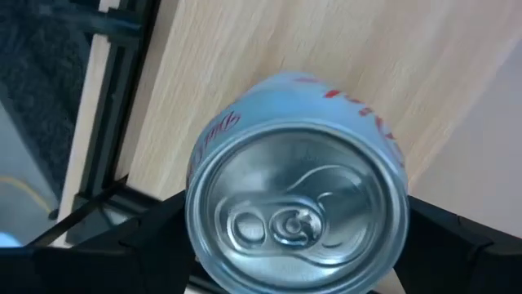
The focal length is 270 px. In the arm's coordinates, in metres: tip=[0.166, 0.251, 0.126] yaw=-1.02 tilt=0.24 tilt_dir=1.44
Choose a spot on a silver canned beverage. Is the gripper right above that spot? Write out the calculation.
Silver canned beverage: at (298, 203)
Going straight down, the gripper lands at: (287, 196)
Gap right in the picture: about 0.007 m
Gap up in the picture: about 0.013 m (as if seen from straight overhead; perspective puts the point's pixel below the landing spot)
Picture right, in the arm's axes = (cos(yaw), sin(yaw)) = (cos(-1.02), sin(-1.02)) = (0.523, -0.852)
Picture up, in the arm's axes = (-sin(yaw), cos(yaw)) = (0.852, 0.523)
Move = gap right * picture right + gap up * picture up = 0.007 * (0.523, -0.852) + 0.013 * (0.852, 0.523) = (0.015, 0.001) m
Goal = tip + move = (0.166, 0.251) + (0.015, 0.001) = (0.181, 0.252) m
Length of the move = sqrt(0.015^2 + 0.001^2) = 0.015 m
Lined up (within 0.02 m)? 0.015 < 0.02, so yes
